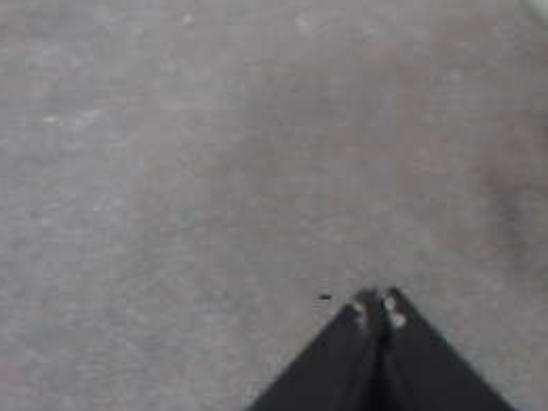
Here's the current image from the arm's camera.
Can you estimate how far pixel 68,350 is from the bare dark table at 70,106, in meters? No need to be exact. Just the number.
0.14

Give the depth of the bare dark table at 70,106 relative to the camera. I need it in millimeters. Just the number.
417

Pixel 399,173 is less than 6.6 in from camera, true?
nope

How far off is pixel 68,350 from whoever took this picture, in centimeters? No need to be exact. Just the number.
30

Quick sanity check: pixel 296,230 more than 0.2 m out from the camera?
yep

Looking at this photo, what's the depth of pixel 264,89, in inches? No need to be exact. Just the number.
16

